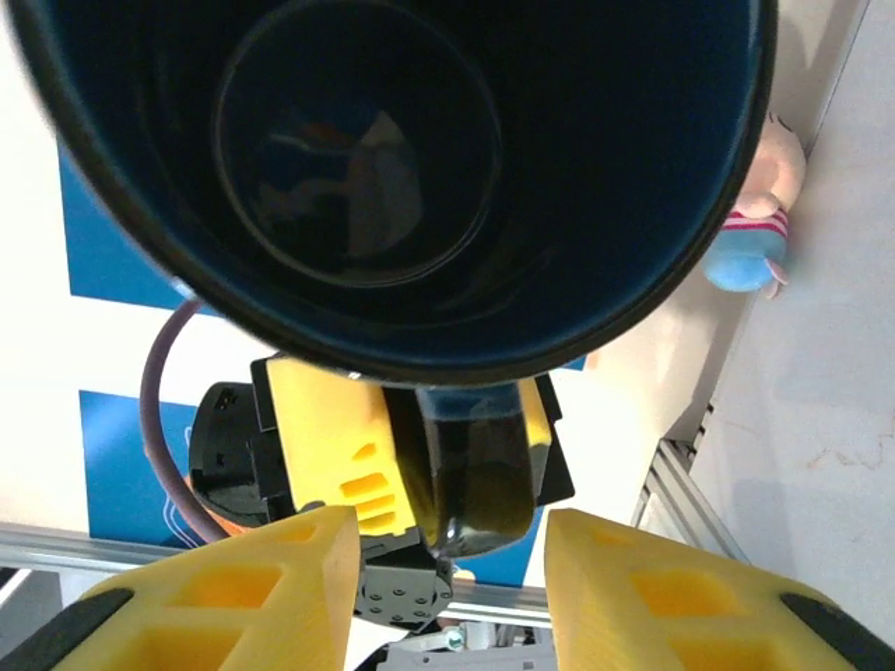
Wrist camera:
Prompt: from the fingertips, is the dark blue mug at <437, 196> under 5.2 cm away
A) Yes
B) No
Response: B)

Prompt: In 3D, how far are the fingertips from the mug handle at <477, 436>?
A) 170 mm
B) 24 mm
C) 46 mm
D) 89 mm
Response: B)

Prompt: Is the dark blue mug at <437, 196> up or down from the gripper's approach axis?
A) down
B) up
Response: B)

